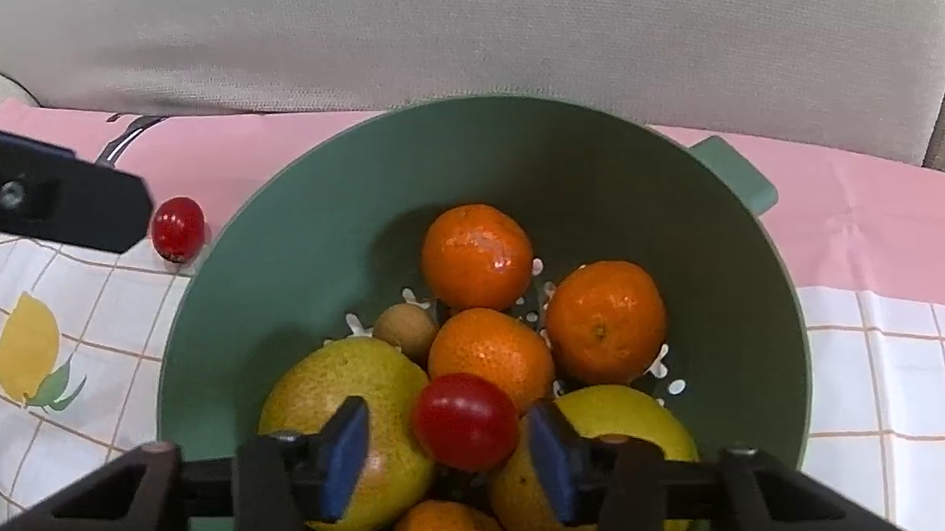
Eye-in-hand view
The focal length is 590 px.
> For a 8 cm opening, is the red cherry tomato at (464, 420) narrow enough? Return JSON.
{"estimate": true}
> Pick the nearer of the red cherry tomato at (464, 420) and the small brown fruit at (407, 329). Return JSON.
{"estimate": "red cherry tomato"}
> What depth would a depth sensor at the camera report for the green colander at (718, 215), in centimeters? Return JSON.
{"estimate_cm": 17.9}
